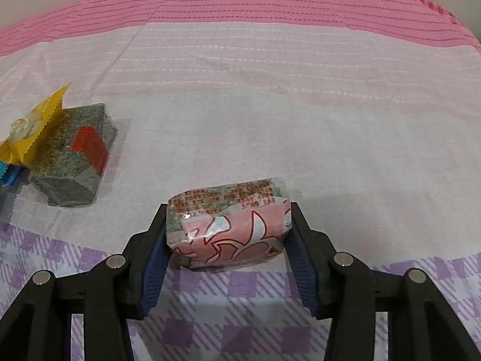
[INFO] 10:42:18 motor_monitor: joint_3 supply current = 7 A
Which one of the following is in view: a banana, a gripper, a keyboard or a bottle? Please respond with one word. Gripper
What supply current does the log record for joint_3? 7 A
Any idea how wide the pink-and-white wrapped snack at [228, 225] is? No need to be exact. approximately 5cm
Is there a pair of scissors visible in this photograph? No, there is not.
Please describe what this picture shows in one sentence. A black two-fingered gripper is positioned around a small pink-and-white wrapped item on a pale cloth with patterned bands, with a grey block and a yellow wrapper to the left.
